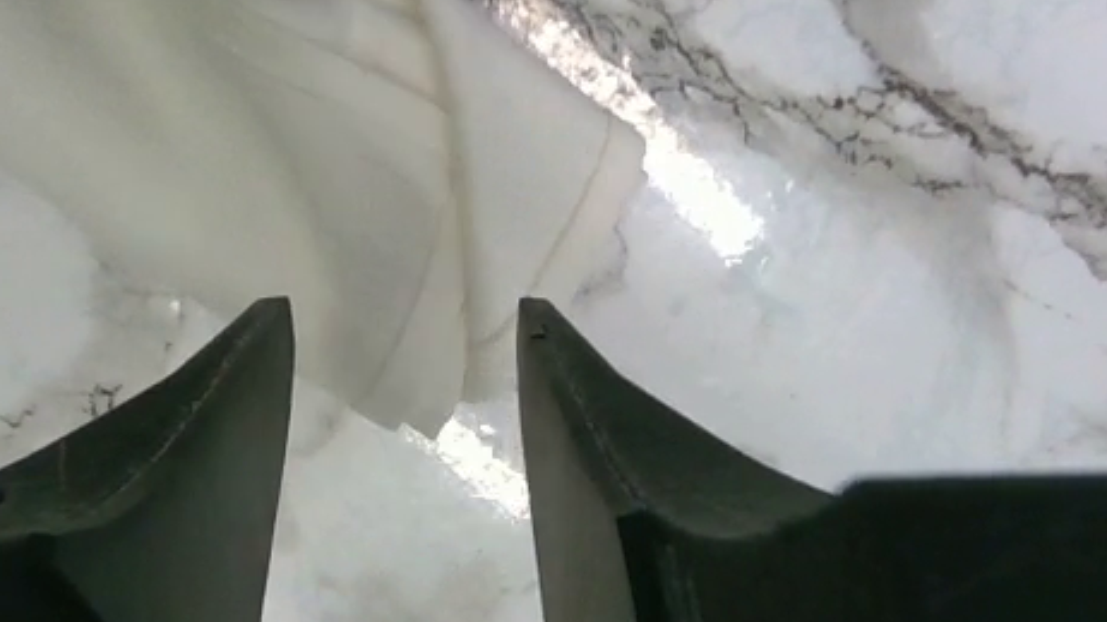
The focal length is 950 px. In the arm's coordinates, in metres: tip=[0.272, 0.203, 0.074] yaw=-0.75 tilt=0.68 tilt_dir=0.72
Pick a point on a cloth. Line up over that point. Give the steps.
Cloth: at (219, 66)
Where the gripper would land: (393, 242)
Gap right in the image ≈ -0.033 m
Gap up in the image ≈ 0.037 m
Image right, in the arm's axes = (cos(yaw), sin(yaw)) = (cos(-0.75), sin(-0.75)) = (0.732, -0.682)
Image up, in the arm's axes = (-sin(yaw), cos(yaw)) = (0.682, 0.732)
Move = gap right × image right + gap up × image up = -0.033 × (0.732, -0.682) + 0.037 × (0.682, 0.732) = (0.001, 0.050) m
Target = tip + move = (0.272, 0.203) + (0.001, 0.050) = (0.273, 0.253) m
Distance to move = √(0.001² + 0.050²) = 0.050 m
Already lined up (within 0.02 m)? 0.050 ≥ 0.02, so no
